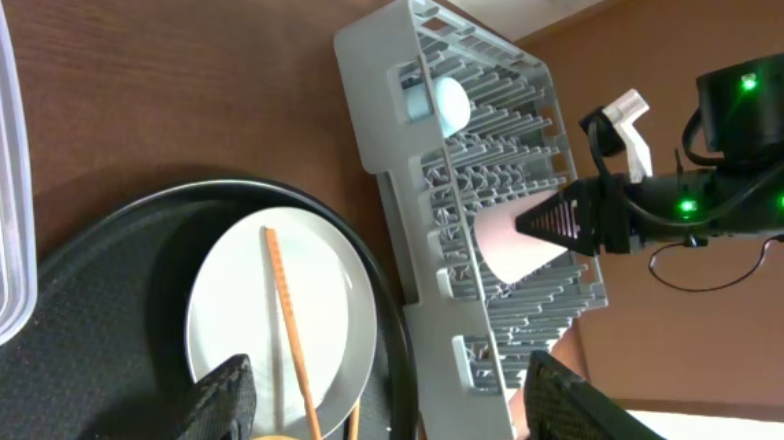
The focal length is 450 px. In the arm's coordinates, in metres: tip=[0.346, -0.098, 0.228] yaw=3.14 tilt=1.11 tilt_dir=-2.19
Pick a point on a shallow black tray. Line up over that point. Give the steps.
Shallow black tray: pixel (88, 373)
Going straight down, the gripper lands at: (53, 377)
Gap right in the image ≈ 0.017 m
Gap up in the image ≈ 0.003 m
Image right, in the arm's axes = (cos(yaw), sin(yaw)) = (cos(3.14), sin(3.14)) = (-1.000, 0.002)
Image up, in the arm's axes = (-sin(yaw), cos(yaw)) = (-0.002, -1.000)
Move = gap right * image right + gap up * image up = 0.017 * (-1.000, 0.002) + 0.003 * (-0.002, -1.000) = (-0.017, -0.003) m
Goal = tip + move = (0.346, -0.098) + (-0.017, -0.003) = (0.329, -0.101) m
Distance to move = sqrt((-0.017)^2 + (-0.003)^2) = 0.017 m
Lined up to begin with (within 0.02 m)? 0.017 < 0.02, so yes
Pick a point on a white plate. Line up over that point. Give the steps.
White plate: pixel (235, 325)
Going straight down, the gripper lands at: (53, 377)
Gap right in the image ≈ 0.106 m
Gap up in the image ≈ 0.039 m
Image right, in the arm's axes = (cos(yaw), sin(yaw)) = (cos(3.14), sin(3.14)) = (-1.000, 0.002)
Image up, in the arm's axes = (-sin(yaw), cos(yaw)) = (-0.002, -1.000)
Move = gap right * image right + gap up * image up = 0.106 * (-1.000, 0.002) + 0.039 * (-0.002, -1.000) = (-0.106, -0.039) m
Goal = tip + move = (0.346, -0.098) + (-0.106, -0.039) = (0.240, -0.137) m
Distance to move = sqrt((-0.106)^2 + (-0.039)^2) = 0.113 m
Lined up to begin with (within 0.02 m)? 0.113 >= 0.02, so no
